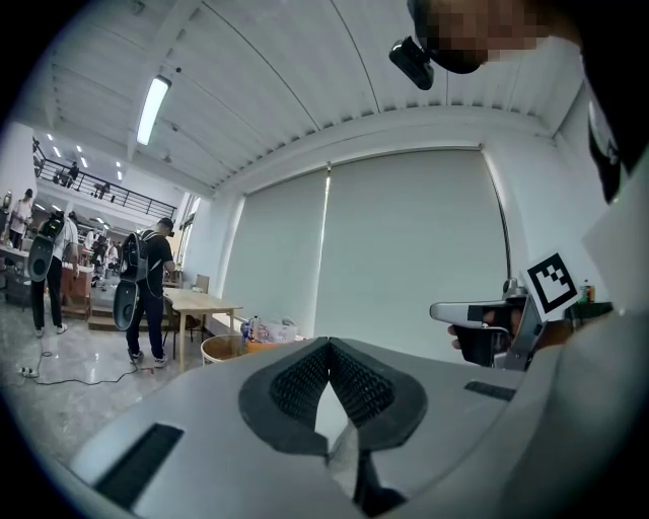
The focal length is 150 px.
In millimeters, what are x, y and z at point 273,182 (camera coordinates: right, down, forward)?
(-791, -1169, 2071)

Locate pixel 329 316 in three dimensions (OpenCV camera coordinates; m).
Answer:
(0.024, 0.523, 1.395)

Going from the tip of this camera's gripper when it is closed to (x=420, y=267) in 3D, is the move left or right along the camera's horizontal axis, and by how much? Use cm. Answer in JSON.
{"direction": "right", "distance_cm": 73.8}

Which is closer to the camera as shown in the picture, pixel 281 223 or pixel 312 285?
pixel 312 285

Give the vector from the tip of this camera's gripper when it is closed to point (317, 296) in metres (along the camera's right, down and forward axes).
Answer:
(-0.092, 0.293, 1.372)

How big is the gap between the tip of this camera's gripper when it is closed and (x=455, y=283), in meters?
1.302

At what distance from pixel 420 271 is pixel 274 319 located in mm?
1597

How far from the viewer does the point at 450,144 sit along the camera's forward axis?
100.5 centimetres

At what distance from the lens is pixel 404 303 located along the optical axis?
1.126 metres

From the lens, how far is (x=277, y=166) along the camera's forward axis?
187.5 cm

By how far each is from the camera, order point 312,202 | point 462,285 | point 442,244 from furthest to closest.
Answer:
point 312,202 > point 442,244 > point 462,285

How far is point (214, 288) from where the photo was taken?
6.924ft

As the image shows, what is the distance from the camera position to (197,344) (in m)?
1.630

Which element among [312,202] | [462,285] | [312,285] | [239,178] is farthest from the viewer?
[239,178]

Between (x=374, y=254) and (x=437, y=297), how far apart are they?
61.7 cm

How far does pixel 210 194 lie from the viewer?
267.5 cm

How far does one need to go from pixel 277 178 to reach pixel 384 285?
78.33 inches

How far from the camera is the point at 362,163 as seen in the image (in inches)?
58.87

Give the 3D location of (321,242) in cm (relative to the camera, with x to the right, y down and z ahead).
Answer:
(-4.7, -19.1, 155.8)

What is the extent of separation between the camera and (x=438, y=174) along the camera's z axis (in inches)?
43.94

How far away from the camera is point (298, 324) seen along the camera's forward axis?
1532mm

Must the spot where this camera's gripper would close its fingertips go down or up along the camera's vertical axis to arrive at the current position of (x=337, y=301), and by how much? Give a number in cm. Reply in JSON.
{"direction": "down", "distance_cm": 31.8}

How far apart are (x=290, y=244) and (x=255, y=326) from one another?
101.6 cm

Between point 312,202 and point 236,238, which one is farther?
point 236,238

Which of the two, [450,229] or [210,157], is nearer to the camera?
[450,229]

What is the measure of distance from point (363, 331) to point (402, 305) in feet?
1.299

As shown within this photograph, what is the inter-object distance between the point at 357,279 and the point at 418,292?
516 millimetres
